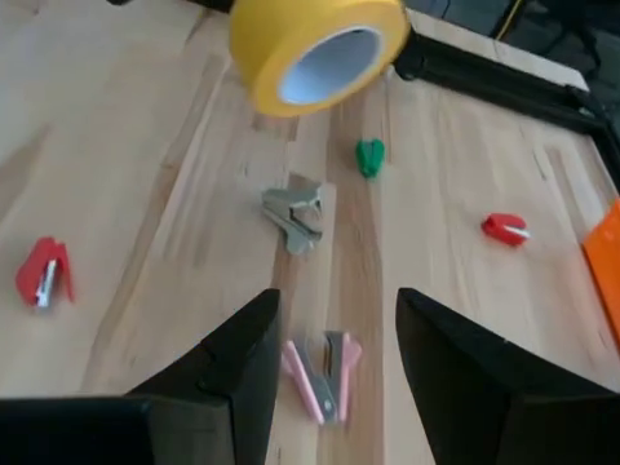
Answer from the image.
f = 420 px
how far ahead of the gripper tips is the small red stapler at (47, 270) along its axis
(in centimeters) 13.1 cm
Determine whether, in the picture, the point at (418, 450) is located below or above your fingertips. below
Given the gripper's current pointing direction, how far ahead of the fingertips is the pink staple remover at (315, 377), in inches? 4.5 in
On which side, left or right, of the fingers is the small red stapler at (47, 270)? left
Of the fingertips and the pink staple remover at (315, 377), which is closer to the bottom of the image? the pink staple remover at (315, 377)
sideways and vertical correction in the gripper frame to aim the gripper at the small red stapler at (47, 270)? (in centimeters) left: 16.7 cm, down: 5.4 cm
